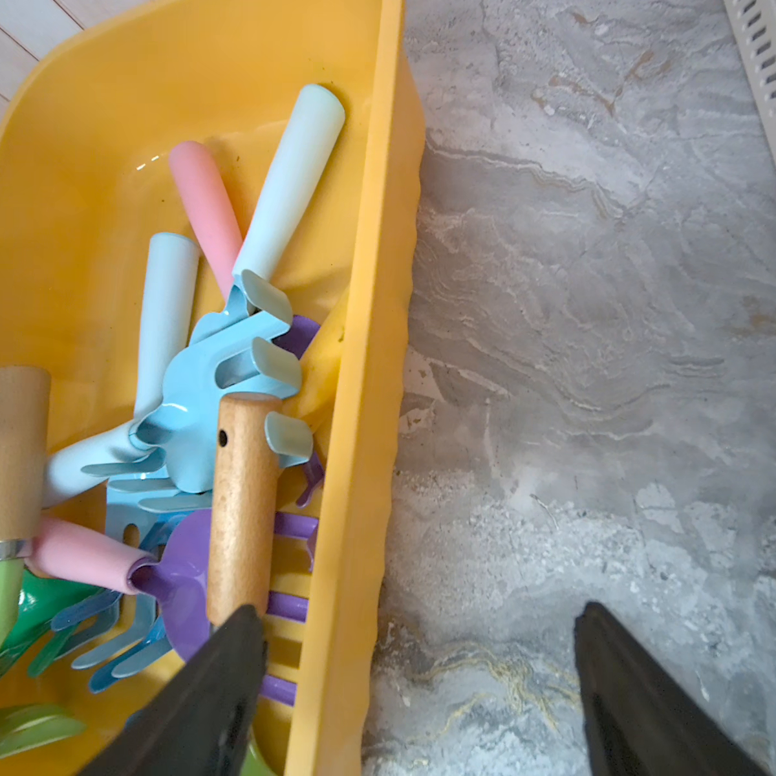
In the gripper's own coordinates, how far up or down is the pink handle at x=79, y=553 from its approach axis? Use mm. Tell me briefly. It's 55 mm down in the gripper's frame.
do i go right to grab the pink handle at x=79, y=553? no
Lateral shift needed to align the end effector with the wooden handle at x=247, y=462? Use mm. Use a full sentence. The TCP must translate sideways to align with the wooden handle at x=247, y=462, by 64 mm left.
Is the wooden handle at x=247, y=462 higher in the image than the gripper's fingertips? Yes.
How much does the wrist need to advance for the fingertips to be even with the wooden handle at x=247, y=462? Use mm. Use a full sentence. Counting only the direction the gripper points, the wooden handle at x=247, y=462 is ahead of the jaw tips by 64 mm.
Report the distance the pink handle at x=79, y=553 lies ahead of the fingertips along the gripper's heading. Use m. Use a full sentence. In the pointing direction, the distance still to close between the jaws and the pink handle at x=79, y=553 is 0.071 m.
